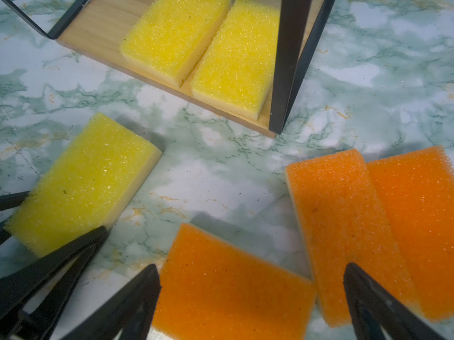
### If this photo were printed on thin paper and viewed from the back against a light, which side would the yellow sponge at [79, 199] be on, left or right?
right

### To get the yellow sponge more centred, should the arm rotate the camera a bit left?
yes

